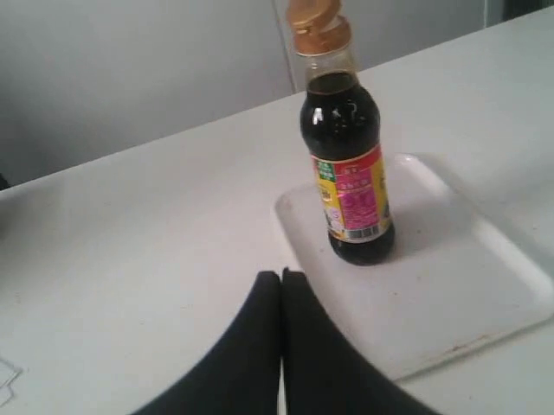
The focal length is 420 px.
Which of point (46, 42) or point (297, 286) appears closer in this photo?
point (297, 286)

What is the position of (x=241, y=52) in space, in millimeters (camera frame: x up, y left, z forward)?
(335, 83, 1053)

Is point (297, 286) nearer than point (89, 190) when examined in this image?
Yes

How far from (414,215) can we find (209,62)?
0.75 m

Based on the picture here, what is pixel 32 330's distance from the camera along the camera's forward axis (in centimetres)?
43.9

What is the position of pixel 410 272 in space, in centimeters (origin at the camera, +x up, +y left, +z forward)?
(-7.9, -12.6, 39.8)

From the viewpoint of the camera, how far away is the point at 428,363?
12.75 inches

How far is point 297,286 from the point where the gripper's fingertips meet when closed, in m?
0.02

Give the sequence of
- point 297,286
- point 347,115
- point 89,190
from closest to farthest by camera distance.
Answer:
point 297,286, point 347,115, point 89,190

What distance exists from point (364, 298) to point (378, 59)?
2.947 feet

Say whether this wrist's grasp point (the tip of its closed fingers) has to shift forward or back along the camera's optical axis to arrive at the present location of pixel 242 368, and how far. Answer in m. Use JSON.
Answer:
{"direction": "back", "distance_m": 0.048}

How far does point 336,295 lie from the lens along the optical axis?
39.5 cm

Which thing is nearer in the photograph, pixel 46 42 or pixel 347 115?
pixel 347 115

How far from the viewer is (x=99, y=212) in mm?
593

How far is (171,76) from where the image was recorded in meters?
1.05

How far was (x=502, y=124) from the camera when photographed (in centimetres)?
55.5

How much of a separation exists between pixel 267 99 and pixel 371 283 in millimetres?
814

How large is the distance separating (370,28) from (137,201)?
0.78m

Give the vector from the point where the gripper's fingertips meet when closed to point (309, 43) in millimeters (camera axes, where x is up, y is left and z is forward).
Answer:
(131, -22, 173)

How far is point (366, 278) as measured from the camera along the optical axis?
0.40 meters

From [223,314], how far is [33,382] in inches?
7.04

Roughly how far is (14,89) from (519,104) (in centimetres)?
102.6

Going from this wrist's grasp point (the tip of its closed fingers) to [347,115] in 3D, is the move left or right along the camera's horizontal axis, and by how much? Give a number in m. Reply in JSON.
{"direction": "right", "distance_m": 0.053}

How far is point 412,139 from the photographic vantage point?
0.57 metres

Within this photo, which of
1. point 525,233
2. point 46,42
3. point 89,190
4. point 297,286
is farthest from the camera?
point 46,42

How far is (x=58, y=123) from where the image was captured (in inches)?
41.66

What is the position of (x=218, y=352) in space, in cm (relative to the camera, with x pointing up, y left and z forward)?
(-3.0, 1.0, 7.7)
